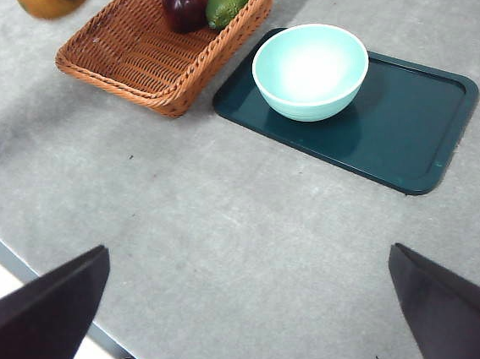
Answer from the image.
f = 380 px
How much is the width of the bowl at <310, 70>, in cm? Approximately 12 cm.
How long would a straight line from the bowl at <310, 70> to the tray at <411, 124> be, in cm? Around 13 cm.
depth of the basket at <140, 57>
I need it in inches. Roughly 20 in.
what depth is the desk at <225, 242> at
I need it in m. Estimated at 0.37 m.
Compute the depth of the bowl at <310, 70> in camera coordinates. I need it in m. Looks like 0.45 m.
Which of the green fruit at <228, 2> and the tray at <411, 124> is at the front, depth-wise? Going with the tray.
